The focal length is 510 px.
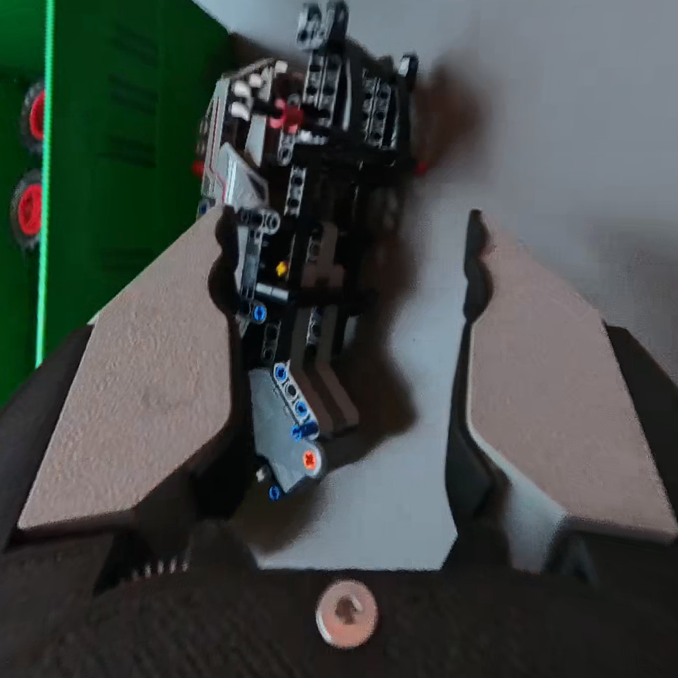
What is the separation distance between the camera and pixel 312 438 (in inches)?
7.70

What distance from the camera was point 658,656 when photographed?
0.052m

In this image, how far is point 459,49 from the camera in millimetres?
194

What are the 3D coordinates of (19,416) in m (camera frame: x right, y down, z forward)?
(-0.046, 0.010, 0.078)

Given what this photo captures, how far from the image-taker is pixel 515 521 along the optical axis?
7.1 centimetres

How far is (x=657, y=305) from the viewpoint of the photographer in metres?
0.169

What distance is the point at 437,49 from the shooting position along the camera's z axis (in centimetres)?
19.9

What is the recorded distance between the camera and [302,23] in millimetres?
158

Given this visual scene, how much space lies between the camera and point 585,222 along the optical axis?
177 mm

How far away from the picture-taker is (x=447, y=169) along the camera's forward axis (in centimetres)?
20.2

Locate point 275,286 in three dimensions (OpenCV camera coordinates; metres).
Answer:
(-0.022, -0.021, 0.181)

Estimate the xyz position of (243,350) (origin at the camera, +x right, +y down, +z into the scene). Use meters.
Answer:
(-0.035, 0.002, 0.197)
